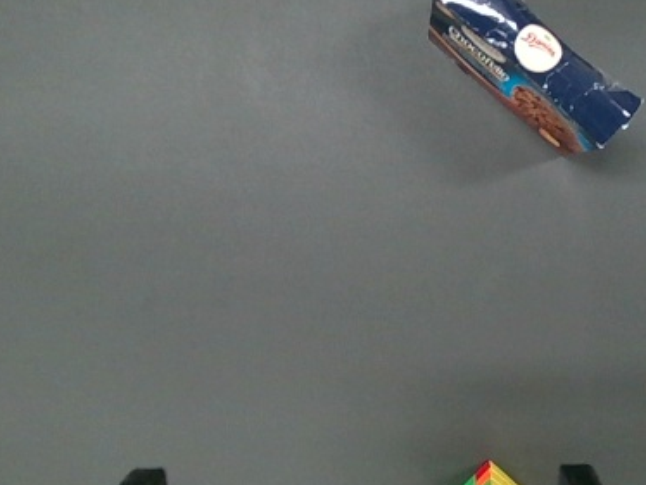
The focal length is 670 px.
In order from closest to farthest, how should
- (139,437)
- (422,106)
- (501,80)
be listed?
(501,80) < (422,106) < (139,437)

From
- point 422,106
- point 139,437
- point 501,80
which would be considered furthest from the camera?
point 139,437

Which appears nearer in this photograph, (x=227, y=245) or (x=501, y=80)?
(x=501, y=80)

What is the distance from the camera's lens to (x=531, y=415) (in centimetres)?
56.6

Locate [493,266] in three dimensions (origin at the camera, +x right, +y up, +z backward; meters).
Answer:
(0.145, -0.021, -0.559)

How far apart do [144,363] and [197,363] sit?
0.152ft

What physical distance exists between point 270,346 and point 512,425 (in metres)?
0.222

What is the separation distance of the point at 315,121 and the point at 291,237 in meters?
0.099

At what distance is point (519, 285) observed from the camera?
0.558 meters

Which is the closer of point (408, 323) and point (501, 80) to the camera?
point (501, 80)

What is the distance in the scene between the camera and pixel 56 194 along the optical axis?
0.593 m

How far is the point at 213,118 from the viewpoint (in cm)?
57.1

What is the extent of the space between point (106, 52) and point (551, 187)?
1.262ft

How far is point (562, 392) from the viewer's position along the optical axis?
22.12 inches

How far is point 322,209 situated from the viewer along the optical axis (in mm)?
569

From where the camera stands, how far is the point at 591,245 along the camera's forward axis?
548 millimetres

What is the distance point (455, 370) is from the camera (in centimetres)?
57.1

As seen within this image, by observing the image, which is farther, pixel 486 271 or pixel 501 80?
pixel 486 271

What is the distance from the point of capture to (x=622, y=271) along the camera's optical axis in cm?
54.7

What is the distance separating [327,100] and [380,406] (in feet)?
0.870

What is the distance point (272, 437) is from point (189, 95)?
301 millimetres

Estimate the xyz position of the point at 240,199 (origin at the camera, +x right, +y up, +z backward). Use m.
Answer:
(-0.067, 0.036, -0.575)

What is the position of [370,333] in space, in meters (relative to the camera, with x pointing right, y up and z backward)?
(0.042, -0.079, -0.578)
